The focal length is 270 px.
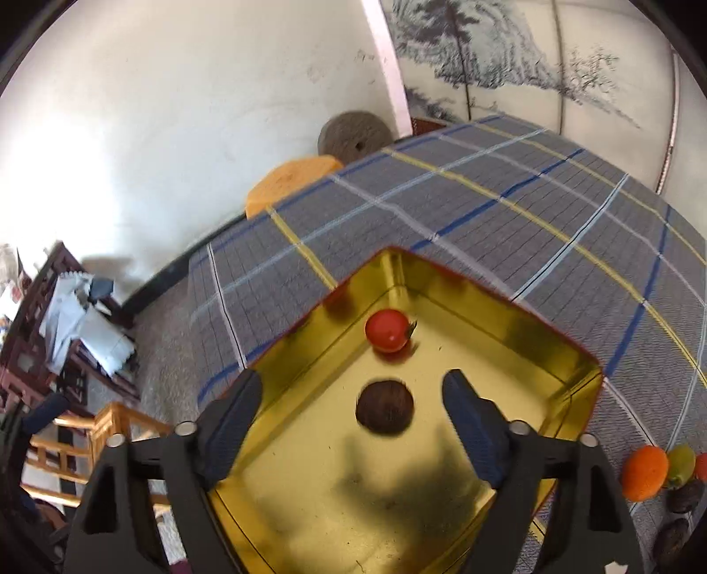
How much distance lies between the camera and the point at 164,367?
1.11 meters

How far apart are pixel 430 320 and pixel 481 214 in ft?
0.48

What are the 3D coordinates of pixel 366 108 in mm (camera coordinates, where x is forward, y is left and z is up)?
(1337, -84, 1155)

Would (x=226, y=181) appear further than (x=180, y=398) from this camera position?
Yes

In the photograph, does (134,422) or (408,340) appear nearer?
(408,340)

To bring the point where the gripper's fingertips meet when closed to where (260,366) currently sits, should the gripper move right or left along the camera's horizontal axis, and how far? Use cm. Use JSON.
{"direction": "left", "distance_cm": 6.0}

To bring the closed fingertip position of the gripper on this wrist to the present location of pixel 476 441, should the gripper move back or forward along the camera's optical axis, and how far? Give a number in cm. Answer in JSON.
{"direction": "back", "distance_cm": 5.7}

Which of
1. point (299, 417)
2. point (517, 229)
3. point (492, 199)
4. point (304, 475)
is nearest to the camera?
point (304, 475)

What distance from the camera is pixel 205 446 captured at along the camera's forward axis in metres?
0.06

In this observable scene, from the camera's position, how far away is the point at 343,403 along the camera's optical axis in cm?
18.2

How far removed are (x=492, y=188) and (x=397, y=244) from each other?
6.13 inches

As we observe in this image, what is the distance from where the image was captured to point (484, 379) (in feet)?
0.54

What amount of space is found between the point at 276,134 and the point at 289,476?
5.095ft

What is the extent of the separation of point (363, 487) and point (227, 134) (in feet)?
5.09

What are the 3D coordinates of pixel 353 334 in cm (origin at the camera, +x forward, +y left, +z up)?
(21.3, -0.1, -2.6)

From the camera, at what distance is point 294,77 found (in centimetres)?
106.1

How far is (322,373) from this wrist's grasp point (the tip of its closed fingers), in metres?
0.08

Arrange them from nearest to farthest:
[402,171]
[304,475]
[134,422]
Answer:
[304,475], [402,171], [134,422]

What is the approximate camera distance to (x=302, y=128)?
50.51 inches

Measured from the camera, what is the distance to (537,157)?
31.1 cm

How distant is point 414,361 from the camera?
0.19 metres

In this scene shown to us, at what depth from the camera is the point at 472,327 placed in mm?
187

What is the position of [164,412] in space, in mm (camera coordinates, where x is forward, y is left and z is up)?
(944, 856, -507)

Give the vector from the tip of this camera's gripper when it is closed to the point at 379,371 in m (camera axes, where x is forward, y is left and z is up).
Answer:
(0.061, -0.018, -0.014)

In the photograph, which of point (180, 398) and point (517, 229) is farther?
point (180, 398)

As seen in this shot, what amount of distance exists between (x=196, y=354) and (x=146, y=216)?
1482 millimetres

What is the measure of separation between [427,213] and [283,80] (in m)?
1.39
